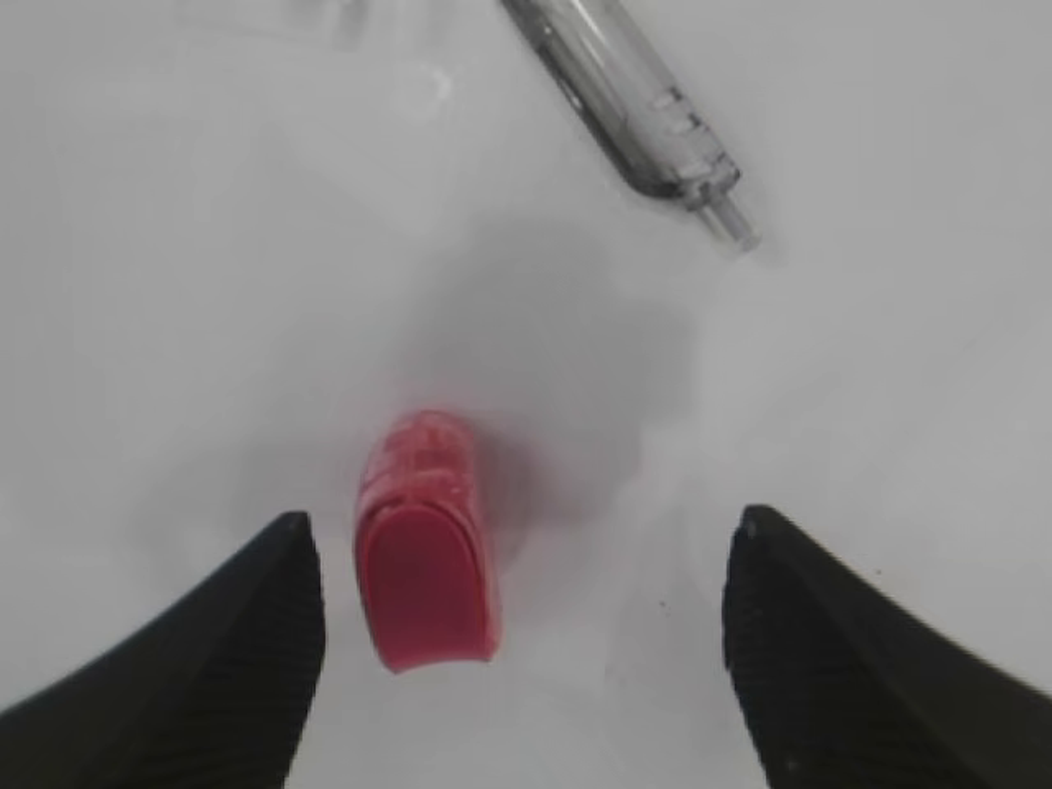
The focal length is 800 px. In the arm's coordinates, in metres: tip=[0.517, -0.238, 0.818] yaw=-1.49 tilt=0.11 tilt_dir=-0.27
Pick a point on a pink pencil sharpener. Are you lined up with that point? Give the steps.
Pink pencil sharpener: pixel (428, 543)
Spot straight below the gripper: (511, 447)
Gap right in the image: about -0.014 m
Gap up in the image: about 0.000 m
Image right, in the arm's axes = (cos(yaw), sin(yaw)) = (cos(-1.49), sin(-1.49)) = (0.081, -0.997)
Image up, in the arm's axes = (-sin(yaw), cos(yaw)) = (0.997, 0.081)
Move = gap right * image right + gap up * image up = -0.014 * (0.081, -0.997) + 0.000 * (0.997, 0.081) = (-0.001, 0.014) m
New position = tip + move = (0.517, -0.238) + (-0.001, 0.014) = (0.516, -0.224) m
Distance to move = sqrt((-0.001)^2 + 0.014^2) = 0.014 m
Lined up (within 0.02 m)? 0.014 < 0.02, so yes
